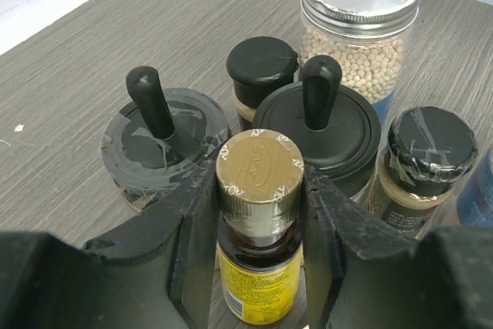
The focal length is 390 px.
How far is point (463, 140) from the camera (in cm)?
18.2
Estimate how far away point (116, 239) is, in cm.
7.5
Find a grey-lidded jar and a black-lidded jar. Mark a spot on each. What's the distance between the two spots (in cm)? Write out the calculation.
Grey-lidded jar: at (158, 145), depth: about 18.1 cm
Black-lidded jar: at (318, 127), depth: about 18.0 cm
Offset in the image plane: about 7.4 cm
Depth offset = 18.1 - 18.0 = 0.1 cm
Straight-line distance = sqrt(offset in the image plane^2 + depth offset^2) = sqrt(7.4^2 + 0.1^2) = 7.4 cm
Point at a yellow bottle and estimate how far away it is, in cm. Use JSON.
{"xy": [259, 239], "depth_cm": 13.6}
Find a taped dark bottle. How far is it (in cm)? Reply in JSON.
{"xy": [426, 155], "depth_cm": 17.7}
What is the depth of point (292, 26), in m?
0.41
